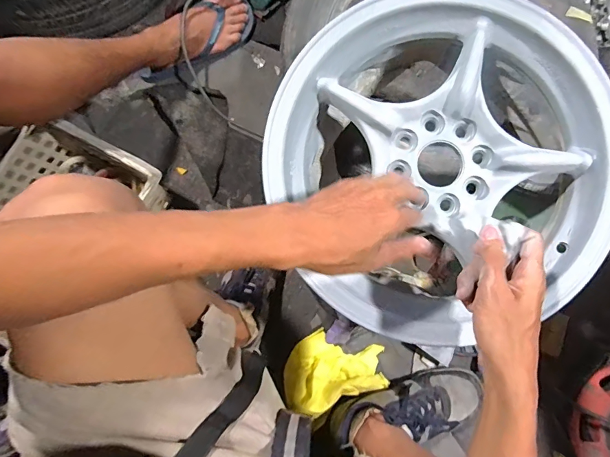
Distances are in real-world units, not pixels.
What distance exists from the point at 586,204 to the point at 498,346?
23.2cm

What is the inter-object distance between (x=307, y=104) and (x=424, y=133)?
14.7 centimetres

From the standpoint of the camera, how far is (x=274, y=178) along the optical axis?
1.494 feet

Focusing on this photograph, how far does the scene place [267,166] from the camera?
452mm

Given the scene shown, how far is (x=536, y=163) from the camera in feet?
1.324

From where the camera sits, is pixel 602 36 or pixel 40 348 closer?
pixel 40 348

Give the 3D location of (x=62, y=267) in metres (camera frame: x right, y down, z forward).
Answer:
(-0.150, 0.023, 0.274)

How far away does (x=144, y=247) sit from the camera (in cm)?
28.9

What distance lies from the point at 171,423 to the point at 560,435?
63.3 cm

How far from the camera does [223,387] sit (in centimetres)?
47.0

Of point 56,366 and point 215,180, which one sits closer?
point 56,366

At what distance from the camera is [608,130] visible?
0.395 m

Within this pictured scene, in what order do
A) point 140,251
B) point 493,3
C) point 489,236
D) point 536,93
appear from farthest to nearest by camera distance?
point 536,93
point 493,3
point 489,236
point 140,251

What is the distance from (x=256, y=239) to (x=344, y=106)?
223mm

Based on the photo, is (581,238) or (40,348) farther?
(581,238)

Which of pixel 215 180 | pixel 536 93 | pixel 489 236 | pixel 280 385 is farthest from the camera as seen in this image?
pixel 215 180

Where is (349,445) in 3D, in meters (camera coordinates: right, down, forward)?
(0.073, 0.329, 0.629)

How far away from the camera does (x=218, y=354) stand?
51.2 centimetres

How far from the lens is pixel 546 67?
1.394ft

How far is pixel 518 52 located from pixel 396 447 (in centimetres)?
56.3

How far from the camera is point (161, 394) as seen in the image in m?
0.408

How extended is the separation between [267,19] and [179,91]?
24.2 cm

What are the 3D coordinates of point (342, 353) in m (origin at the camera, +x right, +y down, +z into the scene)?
(0.074, 0.224, 0.734)
